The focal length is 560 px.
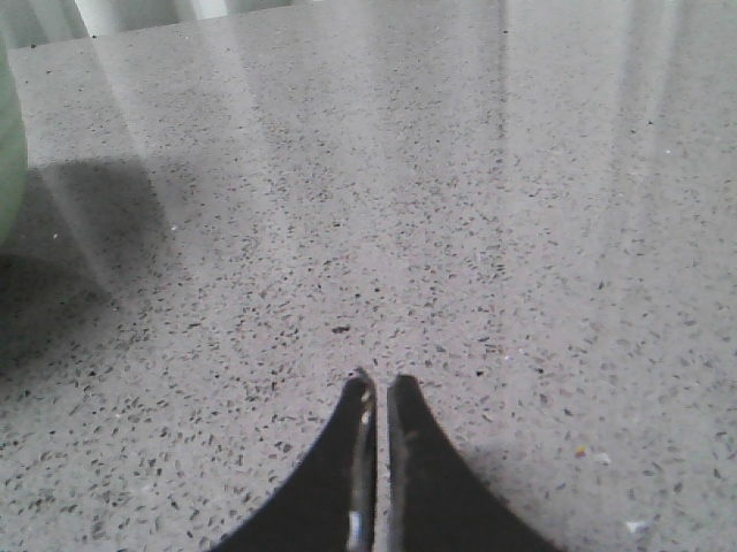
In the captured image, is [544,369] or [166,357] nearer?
[544,369]

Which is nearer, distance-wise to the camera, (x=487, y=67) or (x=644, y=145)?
(x=644, y=145)

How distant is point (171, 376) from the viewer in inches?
7.30

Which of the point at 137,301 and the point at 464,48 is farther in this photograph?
the point at 464,48

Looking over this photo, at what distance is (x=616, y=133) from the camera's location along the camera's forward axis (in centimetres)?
27.6

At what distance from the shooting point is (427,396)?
0.165 meters

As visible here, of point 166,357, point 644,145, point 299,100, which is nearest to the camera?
point 166,357

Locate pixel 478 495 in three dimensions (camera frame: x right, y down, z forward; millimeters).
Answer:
(13, 29, 72)

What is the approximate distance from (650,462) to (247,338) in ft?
0.416

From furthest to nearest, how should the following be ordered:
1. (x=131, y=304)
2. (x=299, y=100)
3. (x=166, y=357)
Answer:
(x=299, y=100) → (x=131, y=304) → (x=166, y=357)

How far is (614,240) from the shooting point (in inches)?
8.32

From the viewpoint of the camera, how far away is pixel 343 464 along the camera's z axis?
81mm

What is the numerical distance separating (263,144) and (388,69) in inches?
4.85

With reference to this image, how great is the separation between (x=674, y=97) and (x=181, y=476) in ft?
0.967

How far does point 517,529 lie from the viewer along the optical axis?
6.4 centimetres

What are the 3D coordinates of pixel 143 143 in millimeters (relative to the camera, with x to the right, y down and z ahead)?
(-140, -74, 347)

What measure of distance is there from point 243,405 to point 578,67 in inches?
11.60

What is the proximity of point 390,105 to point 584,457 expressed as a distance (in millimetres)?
251

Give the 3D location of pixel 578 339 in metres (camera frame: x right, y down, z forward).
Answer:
(0.063, 0.023, 0.175)

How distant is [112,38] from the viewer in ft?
1.869

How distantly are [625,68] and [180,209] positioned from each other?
0.881 feet

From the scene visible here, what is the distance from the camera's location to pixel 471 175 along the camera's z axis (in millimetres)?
264

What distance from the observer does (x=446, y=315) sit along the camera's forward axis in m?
0.191
